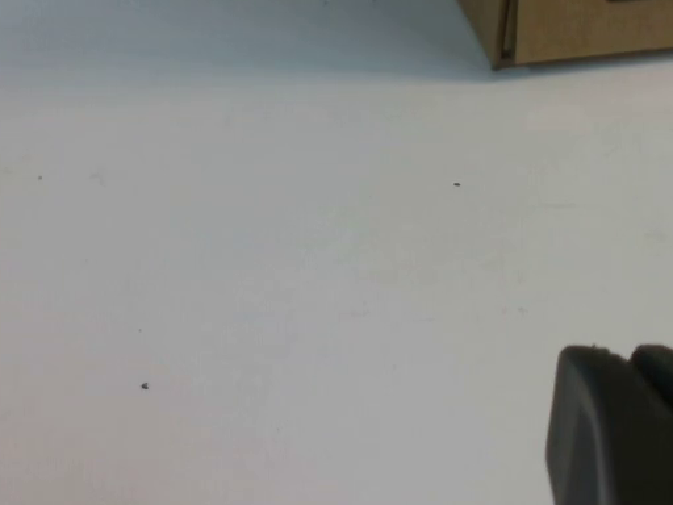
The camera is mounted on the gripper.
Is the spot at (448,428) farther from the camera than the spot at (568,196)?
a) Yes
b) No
b

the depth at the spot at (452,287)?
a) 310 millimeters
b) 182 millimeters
a

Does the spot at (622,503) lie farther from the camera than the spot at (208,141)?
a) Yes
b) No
b

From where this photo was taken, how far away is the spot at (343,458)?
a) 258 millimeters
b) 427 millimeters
a

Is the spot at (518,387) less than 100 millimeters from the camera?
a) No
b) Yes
a

